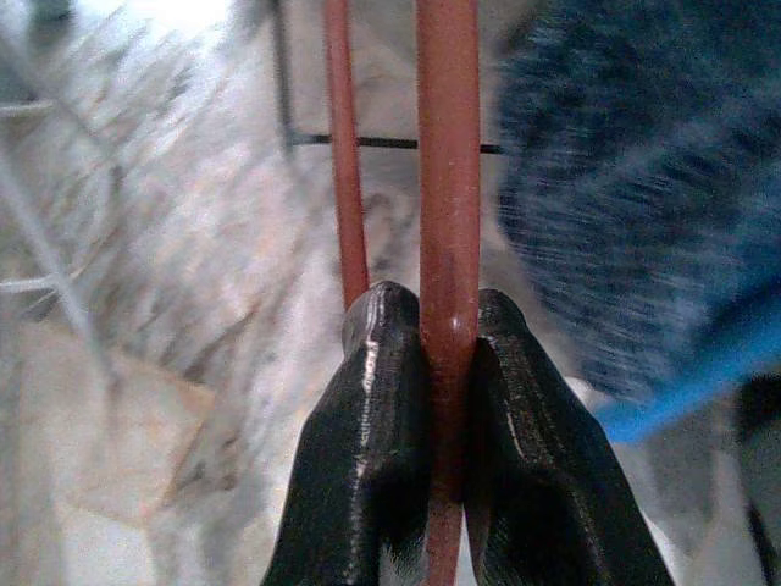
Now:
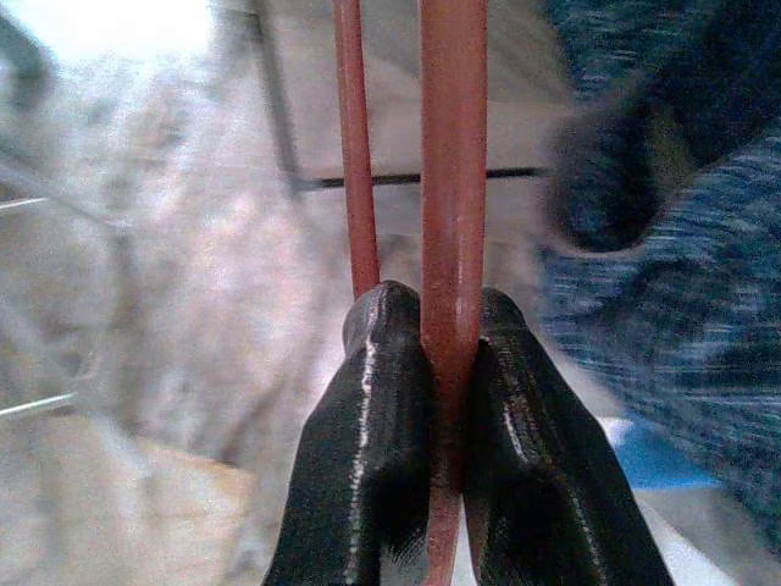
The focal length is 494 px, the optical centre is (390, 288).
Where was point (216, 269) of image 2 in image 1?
[203, 205]
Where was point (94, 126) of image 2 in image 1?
[102, 68]
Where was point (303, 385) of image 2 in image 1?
[274, 315]
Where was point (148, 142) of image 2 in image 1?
[152, 88]
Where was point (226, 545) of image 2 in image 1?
[179, 455]
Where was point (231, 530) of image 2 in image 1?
[186, 442]
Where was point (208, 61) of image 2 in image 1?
[218, 26]
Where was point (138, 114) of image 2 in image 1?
[146, 63]
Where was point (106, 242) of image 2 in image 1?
[100, 169]
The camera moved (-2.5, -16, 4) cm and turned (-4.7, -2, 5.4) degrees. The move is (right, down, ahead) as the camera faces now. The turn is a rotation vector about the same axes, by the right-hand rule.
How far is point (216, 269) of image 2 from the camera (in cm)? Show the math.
Same point in image 1: (203, 205)
Lens distortion: small
With the camera's turn undone = (203, 205) rotated by (4.7, 2, -5.4) degrees = (211, 181)
Shift in y = 181 - 269 = -88 px
Pixels from centre = 181 - 288 = -107 px
Depth = (focal length * move down - pixels from centre * move ahead) / shift = (494 * (-16) - (-107) * 4) / (-88) = (-7904 - (-428)) / (-88) = -7476 / (-88) = 85.0 cm
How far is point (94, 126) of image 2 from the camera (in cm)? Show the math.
Same point in image 1: (102, 68)
Lens distortion: small
With the camera's turn undone = (102, 68) rotated by (4.7, 2, -5.4) degrees = (93, 51)
Shift in y = 51 - 126 = -75 px
Pixels from centre = 51 - 288 = -237 px
Depth = (focal length * move down - pixels from centre * move ahead) / shift = (494 * (-16) - (-237) * 4) / (-75) = (-7904 - (-948)) / (-75) = -6956 / (-75) = 92.7 cm
